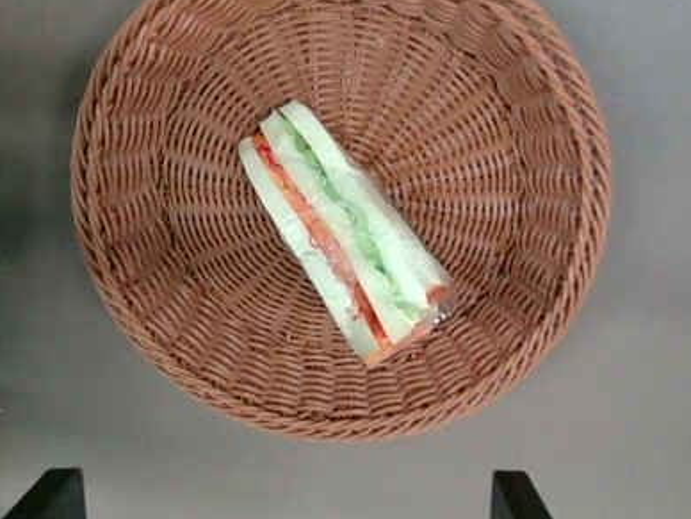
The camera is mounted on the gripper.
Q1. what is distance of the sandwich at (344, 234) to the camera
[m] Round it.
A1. Depth: 0.34 metres.

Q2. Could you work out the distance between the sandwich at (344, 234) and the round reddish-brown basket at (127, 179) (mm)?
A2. Around 144 millimetres, point to point.

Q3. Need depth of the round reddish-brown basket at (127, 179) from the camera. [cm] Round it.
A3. Approximately 40 centimetres.

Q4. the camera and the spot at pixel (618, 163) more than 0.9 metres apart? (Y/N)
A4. N

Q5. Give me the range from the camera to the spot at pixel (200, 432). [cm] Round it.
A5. 50 centimetres, roughly.

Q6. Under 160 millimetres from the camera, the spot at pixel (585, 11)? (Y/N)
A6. N

